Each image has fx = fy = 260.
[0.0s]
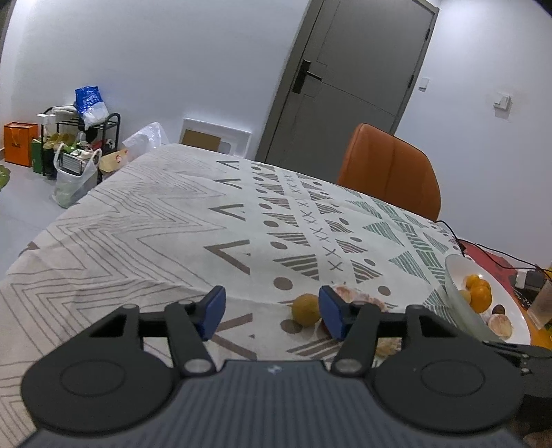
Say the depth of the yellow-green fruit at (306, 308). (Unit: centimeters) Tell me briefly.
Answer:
19.3 cm.
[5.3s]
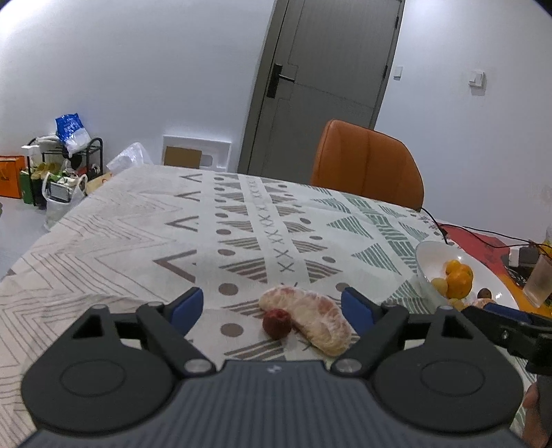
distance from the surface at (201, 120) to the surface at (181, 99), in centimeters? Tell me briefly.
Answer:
About 20.1 cm apart.
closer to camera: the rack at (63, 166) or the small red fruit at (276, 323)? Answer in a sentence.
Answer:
The small red fruit is closest.
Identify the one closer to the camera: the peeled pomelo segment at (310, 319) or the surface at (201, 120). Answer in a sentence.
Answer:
The peeled pomelo segment at (310, 319) is the nearer one.
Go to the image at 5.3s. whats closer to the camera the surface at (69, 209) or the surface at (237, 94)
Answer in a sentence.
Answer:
The surface at (69, 209) is closer.
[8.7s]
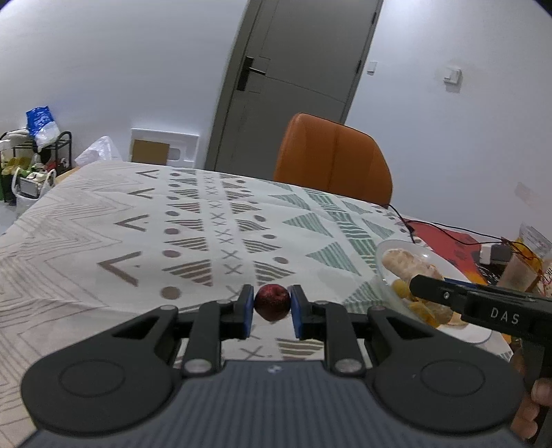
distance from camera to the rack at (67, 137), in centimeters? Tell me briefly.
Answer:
124.1 cm, roughly.
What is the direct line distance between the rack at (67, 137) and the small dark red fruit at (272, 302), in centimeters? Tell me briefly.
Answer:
Close to 191.5 cm.
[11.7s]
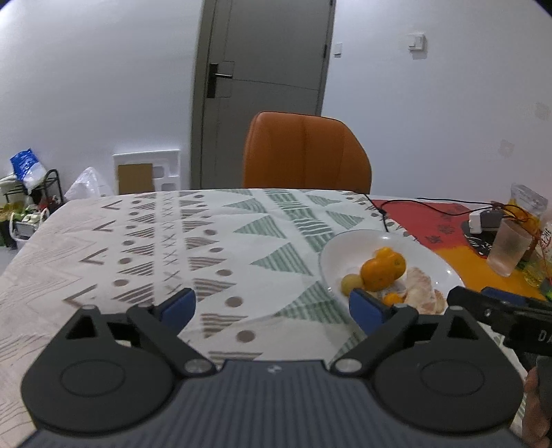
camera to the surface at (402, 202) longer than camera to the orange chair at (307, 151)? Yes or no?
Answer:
no
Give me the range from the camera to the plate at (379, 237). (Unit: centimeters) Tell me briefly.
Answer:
Looks like 36.5 cm.
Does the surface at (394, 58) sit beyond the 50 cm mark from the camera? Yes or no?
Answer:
yes
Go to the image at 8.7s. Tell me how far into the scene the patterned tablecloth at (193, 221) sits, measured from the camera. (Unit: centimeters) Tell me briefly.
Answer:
Roughly 32.8 cm from the viewpoint.
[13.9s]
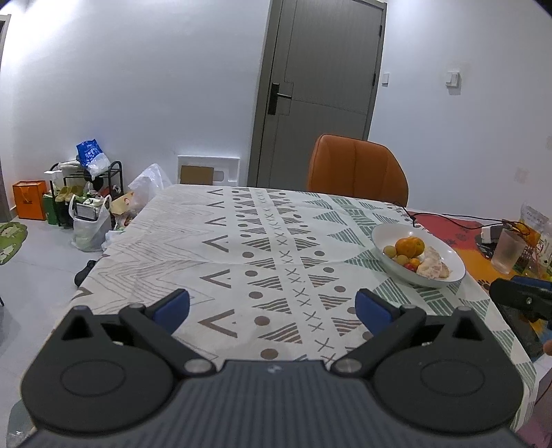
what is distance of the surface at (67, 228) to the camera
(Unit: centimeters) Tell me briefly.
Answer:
162.5 cm or so.
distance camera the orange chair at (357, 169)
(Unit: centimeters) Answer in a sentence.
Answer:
The orange chair at (357, 169) sits about 101.9 cm away.
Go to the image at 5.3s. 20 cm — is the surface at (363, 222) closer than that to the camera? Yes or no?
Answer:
no
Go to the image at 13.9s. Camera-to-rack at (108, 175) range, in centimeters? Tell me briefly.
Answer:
Estimated at 154.3 cm.
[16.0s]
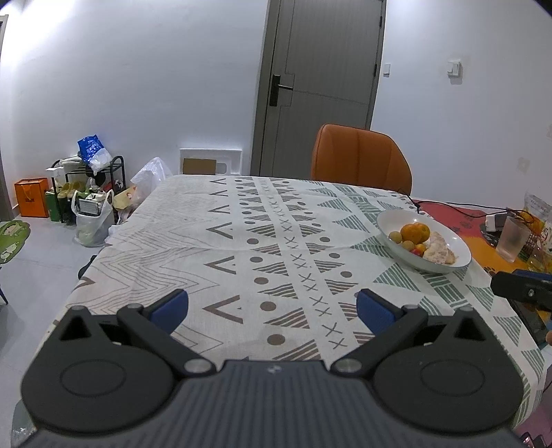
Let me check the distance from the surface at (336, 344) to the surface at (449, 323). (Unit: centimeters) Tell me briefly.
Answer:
Best guess: 20.0 cm.
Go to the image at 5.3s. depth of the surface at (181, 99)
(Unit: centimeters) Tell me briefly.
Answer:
Approximately 143.1 cm.
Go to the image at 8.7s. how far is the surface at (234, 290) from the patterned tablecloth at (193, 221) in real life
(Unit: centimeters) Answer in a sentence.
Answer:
They're about 12.7 cm apart.
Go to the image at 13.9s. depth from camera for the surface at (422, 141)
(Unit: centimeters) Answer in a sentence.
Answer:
I'd estimate 126.3 cm.
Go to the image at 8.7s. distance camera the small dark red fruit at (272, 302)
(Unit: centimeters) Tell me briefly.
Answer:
About 13.0 cm.
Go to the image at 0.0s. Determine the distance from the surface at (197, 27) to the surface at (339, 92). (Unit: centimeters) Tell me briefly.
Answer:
About 103.6 cm apart.
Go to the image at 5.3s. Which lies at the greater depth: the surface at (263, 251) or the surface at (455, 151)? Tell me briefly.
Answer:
the surface at (455, 151)
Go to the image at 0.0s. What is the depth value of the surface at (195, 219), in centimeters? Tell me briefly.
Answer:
Maybe 27.1 cm.
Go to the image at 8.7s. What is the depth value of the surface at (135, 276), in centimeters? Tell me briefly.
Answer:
21.3 cm from the camera.
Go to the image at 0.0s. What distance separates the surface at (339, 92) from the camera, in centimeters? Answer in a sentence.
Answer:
The depth is 150.1 cm.
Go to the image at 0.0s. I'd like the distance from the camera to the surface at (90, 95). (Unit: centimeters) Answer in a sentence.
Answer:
The camera is 120.0 cm from the surface at (90, 95).
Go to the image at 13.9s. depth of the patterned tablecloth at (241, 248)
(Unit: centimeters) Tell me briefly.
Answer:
Roughly 42.9 cm from the viewpoint.
